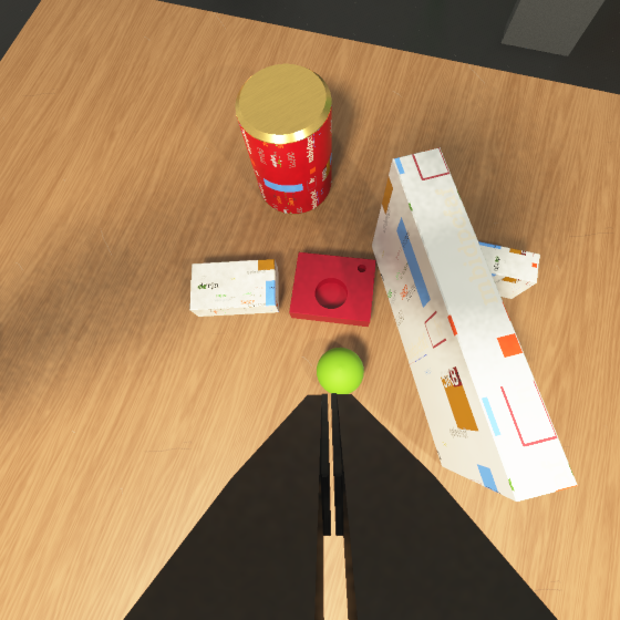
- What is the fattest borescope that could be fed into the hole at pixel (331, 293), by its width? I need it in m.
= 0.029
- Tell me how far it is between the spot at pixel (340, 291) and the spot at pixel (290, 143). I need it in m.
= 0.134
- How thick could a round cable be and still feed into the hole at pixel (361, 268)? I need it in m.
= 0.008
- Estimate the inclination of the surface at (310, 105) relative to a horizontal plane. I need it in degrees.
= 0
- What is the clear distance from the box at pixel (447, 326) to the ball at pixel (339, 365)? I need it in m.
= 0.042
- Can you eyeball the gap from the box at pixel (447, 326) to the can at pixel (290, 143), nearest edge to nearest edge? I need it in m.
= 0.067
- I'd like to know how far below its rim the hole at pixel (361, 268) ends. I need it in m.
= 0.009
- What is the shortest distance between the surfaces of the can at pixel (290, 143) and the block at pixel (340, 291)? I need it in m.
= 0.048
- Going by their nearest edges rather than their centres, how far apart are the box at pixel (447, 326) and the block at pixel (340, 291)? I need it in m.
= 0.004
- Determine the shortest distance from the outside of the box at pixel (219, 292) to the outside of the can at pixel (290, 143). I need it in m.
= 0.058
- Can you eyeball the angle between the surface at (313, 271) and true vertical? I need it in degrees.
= 90
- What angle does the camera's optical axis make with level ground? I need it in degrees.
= 74
